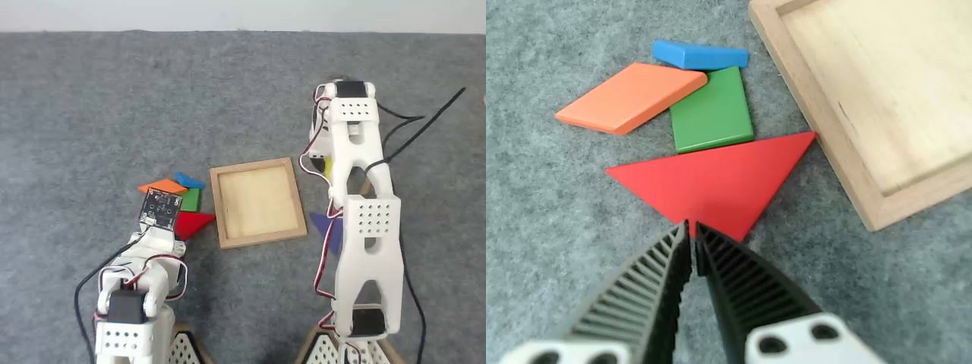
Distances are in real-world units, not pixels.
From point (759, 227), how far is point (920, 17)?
13.0cm

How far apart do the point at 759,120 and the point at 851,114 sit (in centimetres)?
4.2

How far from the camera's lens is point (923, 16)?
0.551ft

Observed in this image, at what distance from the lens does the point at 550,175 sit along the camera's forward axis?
0.554 feet

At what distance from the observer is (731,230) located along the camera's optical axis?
0.145 meters

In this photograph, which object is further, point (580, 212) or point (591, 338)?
point (580, 212)

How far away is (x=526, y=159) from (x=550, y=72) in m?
0.048

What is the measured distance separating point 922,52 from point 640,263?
159mm

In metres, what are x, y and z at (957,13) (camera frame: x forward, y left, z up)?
(0.167, -0.112, 0.083)

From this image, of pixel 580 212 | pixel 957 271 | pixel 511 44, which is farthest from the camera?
pixel 511 44

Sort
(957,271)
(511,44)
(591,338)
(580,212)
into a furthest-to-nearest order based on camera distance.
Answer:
1. (511,44)
2. (580,212)
3. (957,271)
4. (591,338)

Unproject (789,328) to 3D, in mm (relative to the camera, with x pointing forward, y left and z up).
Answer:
(73, -13, -31)

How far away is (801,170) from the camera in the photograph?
15.8cm

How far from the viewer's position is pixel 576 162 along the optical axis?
17.0cm

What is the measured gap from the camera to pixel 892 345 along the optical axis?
13.7 cm

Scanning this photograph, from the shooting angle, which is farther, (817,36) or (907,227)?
(817,36)

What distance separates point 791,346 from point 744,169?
0.299 feet

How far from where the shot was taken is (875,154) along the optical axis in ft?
0.507

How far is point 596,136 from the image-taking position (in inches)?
6.76

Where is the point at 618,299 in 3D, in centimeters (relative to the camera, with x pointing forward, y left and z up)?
(9.2, 2.9, -3.1)

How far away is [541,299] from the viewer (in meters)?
0.155

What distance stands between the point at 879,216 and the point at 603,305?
0.360ft
